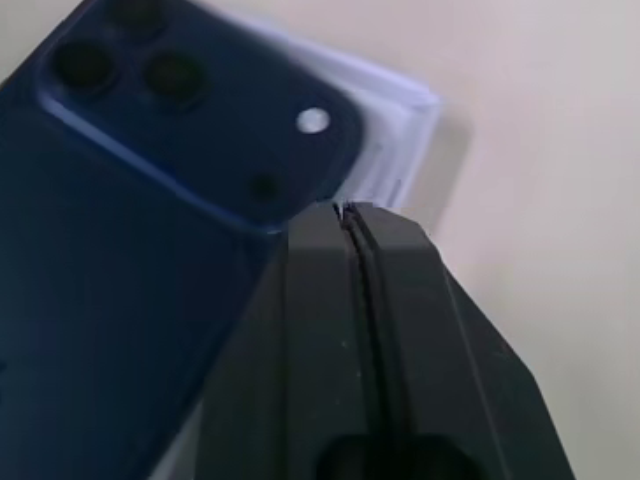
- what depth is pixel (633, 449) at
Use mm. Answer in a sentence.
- The range from the camera to pixel (633, 449) is 153 millimeters.
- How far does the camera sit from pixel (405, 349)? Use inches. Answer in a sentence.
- The camera is separated from pixel (405, 349) by 2.6 inches.
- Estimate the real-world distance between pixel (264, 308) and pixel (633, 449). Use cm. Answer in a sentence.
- Pixel (264, 308) and pixel (633, 449) are 11.4 centimeters apart.
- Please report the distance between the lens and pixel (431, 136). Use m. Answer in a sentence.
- Pixel (431, 136) is at a depth of 0.172 meters.
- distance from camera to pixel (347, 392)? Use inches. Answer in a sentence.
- Pixel (347, 392) lies at roughly 2.4 inches from the camera.
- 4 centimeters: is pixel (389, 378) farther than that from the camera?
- yes
